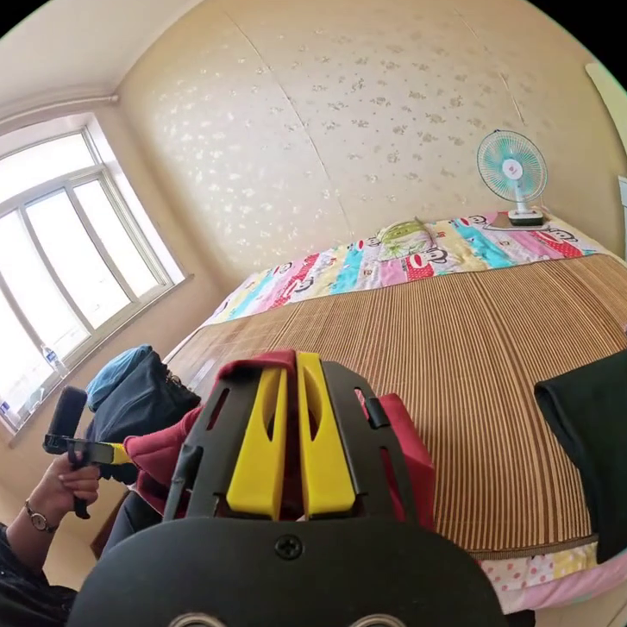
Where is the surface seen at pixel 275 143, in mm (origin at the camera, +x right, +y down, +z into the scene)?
(-273, -1445, 1773)

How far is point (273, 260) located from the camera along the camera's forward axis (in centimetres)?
241.2

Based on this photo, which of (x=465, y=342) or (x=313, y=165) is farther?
(x=313, y=165)

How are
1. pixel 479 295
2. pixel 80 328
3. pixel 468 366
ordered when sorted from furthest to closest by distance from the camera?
pixel 80 328 → pixel 479 295 → pixel 468 366

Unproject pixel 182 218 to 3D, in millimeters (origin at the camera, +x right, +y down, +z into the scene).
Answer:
(-1466, -1159, 2449)

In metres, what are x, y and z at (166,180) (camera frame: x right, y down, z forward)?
(-1.574, -1.574, 2.202)

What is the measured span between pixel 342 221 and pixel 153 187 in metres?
2.133

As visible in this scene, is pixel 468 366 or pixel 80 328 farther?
pixel 80 328

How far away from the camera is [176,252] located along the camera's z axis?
240.0cm

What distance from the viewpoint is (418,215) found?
1.771 m

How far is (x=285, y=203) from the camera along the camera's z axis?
2070 millimetres

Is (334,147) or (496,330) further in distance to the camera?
(334,147)

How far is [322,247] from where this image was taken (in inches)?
86.16

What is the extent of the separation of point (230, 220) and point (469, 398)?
2.473m

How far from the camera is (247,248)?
244.6cm

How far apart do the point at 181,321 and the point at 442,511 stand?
2596 millimetres

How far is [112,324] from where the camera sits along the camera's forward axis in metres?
1.822

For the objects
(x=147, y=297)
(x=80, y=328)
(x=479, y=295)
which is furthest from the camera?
(x=147, y=297)

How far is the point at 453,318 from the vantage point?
76.1cm

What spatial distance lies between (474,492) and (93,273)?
9.840 ft

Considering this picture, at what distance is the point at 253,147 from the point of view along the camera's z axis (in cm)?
183.4

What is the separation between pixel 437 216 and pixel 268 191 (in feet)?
4.681

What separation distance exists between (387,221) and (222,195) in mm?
1559
